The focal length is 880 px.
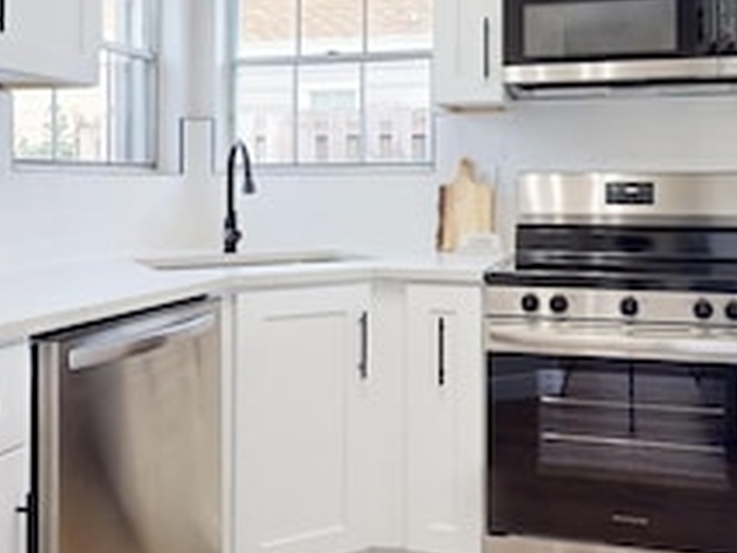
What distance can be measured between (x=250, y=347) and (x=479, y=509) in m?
0.82

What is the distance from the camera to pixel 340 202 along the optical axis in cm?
333

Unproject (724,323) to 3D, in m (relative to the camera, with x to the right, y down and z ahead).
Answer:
(0.96, 0.11, 2.32)

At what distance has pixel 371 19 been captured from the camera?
11.0ft

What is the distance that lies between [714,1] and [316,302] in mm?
1480

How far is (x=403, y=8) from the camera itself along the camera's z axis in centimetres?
330

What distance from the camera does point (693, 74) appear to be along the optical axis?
2.53 metres

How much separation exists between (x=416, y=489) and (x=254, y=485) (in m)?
0.49

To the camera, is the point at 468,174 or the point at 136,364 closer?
the point at 136,364

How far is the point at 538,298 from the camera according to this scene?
2.48 metres

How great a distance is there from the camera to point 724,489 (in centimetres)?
235

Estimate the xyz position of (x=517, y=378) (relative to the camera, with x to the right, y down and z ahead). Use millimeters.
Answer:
(427, 272, 2499)

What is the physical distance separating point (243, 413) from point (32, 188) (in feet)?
3.02

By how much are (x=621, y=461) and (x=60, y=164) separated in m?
1.93

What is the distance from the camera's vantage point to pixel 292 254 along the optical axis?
130 inches

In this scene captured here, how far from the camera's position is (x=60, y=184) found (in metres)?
2.74

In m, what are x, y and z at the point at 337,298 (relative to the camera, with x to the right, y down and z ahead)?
(-0.08, 0.05, 2.59)

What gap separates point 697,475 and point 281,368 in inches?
45.7

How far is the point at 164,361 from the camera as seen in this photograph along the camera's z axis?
2074 millimetres
